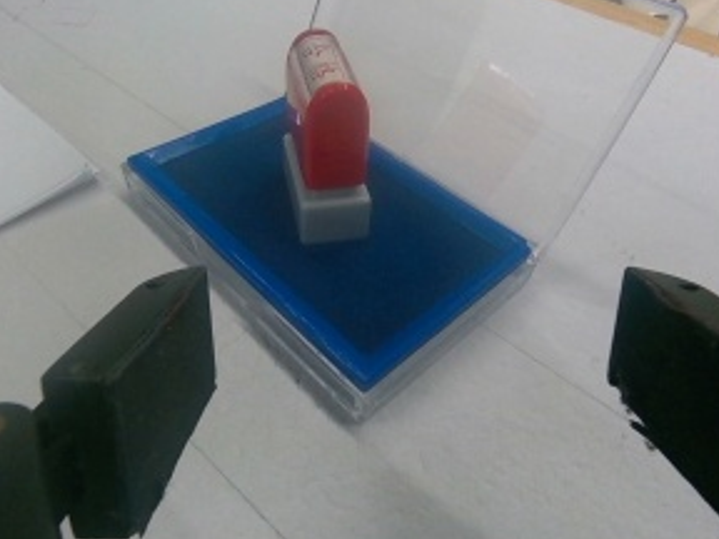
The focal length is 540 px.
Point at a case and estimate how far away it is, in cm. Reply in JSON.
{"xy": [505, 61], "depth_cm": 19.7}
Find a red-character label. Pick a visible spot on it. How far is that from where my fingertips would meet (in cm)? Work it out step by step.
Where the fingertips would meet: at (406, 300), depth ≈ 11.2 cm
Red-character label: at (325, 98), depth ≈ 15.2 cm
Forward = object depth − fingertip depth = 15.2 − 11.2 = 4.0 cm
Right of the fingertips ≈ -1.9 cm
Down from the fingertips ≈ -5.4 cm
Straight-line distance = √(forward² + right² + down²) = √(4.0² + (-1.9)² + (-5.4)²) = 7.0 cm
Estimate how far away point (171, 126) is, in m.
0.253
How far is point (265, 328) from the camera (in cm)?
17.4
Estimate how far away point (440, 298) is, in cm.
17.1
